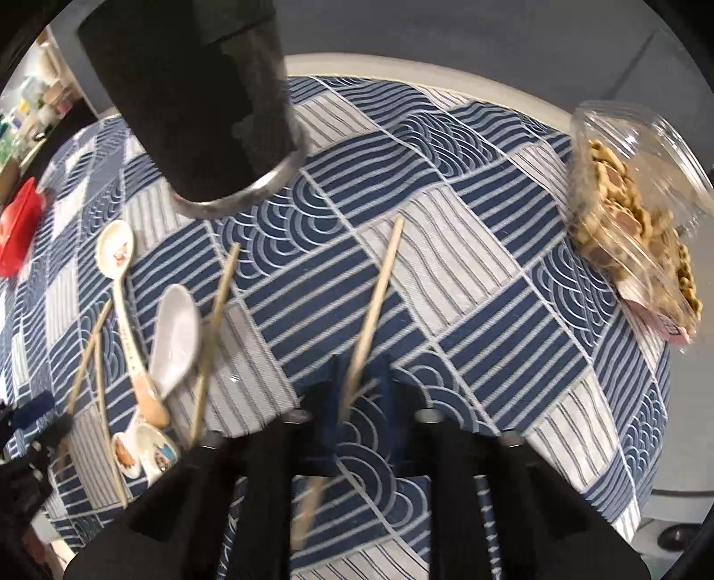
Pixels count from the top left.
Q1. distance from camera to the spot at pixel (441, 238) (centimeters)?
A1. 15.0 centimeters

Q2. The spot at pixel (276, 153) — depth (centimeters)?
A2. 14.9 centimeters

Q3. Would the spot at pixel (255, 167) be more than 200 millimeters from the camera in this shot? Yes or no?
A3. no

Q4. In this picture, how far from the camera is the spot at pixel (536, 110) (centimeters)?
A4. 20.9 centimeters

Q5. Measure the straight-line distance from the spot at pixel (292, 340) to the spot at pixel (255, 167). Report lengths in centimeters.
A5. 10.4 centimeters

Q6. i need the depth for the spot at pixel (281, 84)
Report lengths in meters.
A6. 0.118 meters

